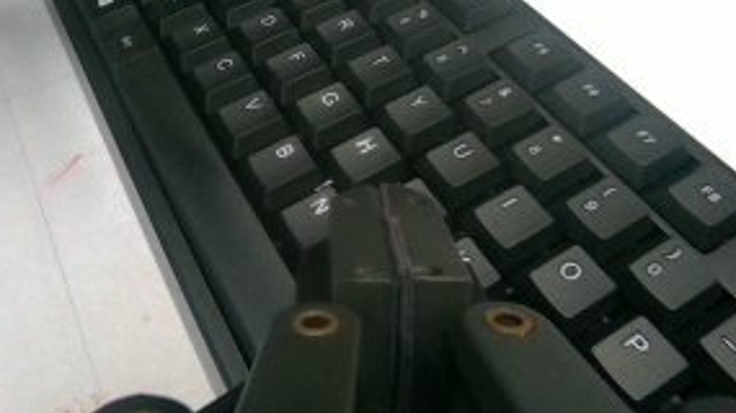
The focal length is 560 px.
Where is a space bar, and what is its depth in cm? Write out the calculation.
Pixel: (246, 272)
Edge pixels: (177, 215), (237, 185)
Size in the image = sqrt((237 - 177)**2 + (215 - 185)**2) = 67 px
Actual size ~ 1.6 cm
Distance = focal length * actual size / size in the image = 560 * 1.6 / 67 = 13.4 cm
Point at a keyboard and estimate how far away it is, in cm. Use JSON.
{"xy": [313, 60], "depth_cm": 16.0}
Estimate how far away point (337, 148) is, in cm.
14.2
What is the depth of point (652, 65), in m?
0.180
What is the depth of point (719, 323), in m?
0.111
